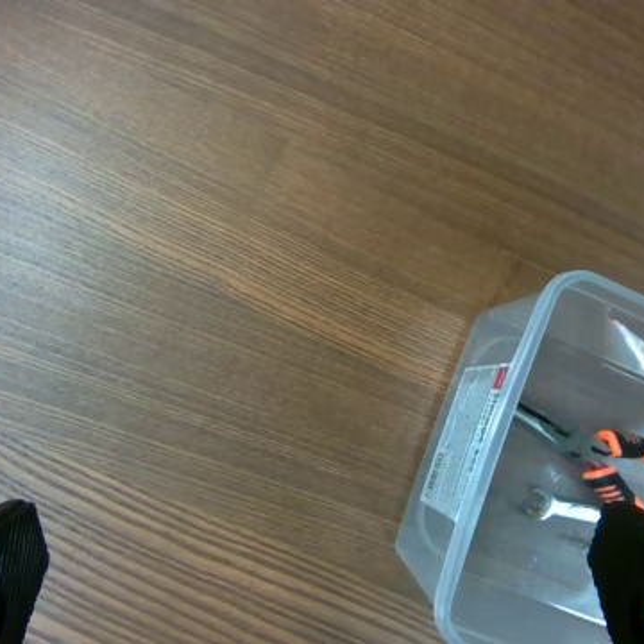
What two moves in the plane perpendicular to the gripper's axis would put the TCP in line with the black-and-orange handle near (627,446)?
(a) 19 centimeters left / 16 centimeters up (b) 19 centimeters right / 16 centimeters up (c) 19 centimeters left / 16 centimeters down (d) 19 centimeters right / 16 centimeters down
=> d
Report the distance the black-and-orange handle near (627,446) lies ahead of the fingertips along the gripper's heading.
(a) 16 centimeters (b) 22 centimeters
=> b
